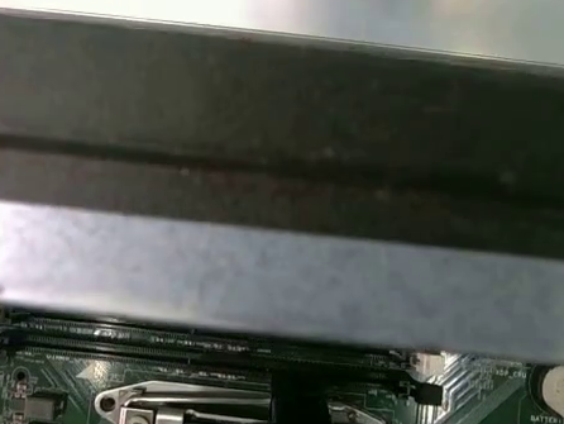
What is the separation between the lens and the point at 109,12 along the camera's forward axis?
0.209 m

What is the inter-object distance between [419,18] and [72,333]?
0.187 metres

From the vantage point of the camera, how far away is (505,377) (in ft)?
0.596

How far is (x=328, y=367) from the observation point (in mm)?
177

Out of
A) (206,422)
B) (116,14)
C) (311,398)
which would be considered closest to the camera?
(311,398)

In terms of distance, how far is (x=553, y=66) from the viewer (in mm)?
216

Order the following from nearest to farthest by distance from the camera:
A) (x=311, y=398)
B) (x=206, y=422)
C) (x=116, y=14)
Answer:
(x=311, y=398), (x=206, y=422), (x=116, y=14)

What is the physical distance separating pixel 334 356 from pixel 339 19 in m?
0.138

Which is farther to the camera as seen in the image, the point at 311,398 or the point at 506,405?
the point at 506,405

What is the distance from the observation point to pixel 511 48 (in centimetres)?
21.6

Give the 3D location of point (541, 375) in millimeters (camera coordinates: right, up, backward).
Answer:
(91, -57, -178)

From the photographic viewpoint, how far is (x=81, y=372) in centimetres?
17.4

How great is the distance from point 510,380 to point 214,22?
18.2 centimetres

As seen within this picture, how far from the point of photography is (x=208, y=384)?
17.5 cm

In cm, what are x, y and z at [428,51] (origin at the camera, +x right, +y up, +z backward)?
(6.2, 6.9, -21.5)

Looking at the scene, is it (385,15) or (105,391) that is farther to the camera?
(385,15)

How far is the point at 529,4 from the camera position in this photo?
8.57 inches

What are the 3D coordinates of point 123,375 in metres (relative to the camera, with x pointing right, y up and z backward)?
(-0.056, -0.057, -0.175)

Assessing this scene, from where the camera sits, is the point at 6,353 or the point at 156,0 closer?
the point at 6,353

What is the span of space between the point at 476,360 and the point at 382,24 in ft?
0.459

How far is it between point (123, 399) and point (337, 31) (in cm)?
16.8

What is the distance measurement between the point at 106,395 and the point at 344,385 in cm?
8.3

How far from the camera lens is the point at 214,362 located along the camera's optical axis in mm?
172
